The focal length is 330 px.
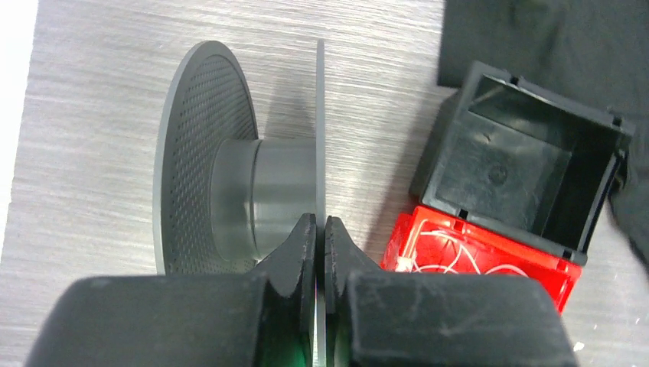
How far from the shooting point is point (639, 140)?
1.042 ft

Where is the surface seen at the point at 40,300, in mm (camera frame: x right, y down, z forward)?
(-278, 112, 321)

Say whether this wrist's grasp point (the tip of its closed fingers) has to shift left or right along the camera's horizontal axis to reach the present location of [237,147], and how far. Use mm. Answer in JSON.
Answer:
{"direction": "left", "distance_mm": 49}

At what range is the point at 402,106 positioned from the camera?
331 millimetres

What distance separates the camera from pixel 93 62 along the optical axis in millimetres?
320

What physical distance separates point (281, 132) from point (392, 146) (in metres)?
0.111

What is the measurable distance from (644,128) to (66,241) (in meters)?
0.572

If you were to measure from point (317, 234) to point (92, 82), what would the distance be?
0.324 meters

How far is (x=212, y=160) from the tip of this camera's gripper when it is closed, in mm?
75

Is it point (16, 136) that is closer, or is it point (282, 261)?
point (282, 261)

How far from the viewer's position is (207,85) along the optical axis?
0.569 feet

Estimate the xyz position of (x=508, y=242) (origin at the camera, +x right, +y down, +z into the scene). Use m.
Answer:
(0.144, 0.045, 0.256)

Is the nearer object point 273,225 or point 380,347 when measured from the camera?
point 380,347

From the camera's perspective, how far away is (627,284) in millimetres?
340

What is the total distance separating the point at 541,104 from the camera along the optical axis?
0.259 metres

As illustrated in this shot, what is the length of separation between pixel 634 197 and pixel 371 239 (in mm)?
267

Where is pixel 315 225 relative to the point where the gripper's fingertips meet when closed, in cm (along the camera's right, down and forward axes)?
(-0.1, -0.2, -2.2)

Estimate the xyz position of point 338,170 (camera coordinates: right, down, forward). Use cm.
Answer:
(1.4, -1.5, 33.0)

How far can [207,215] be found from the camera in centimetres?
17.5

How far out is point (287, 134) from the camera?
12.92 inches

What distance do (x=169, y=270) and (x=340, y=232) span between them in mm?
75

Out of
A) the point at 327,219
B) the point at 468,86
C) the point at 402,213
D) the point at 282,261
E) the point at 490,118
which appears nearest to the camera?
the point at 282,261

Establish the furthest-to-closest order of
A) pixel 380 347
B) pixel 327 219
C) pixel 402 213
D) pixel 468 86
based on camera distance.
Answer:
pixel 402 213, pixel 468 86, pixel 327 219, pixel 380 347

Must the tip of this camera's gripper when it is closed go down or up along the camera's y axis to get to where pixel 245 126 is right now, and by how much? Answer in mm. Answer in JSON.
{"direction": "up", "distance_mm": 60}

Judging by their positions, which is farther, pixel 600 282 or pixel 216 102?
pixel 600 282

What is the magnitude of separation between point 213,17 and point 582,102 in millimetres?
367

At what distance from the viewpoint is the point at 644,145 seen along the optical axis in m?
0.318
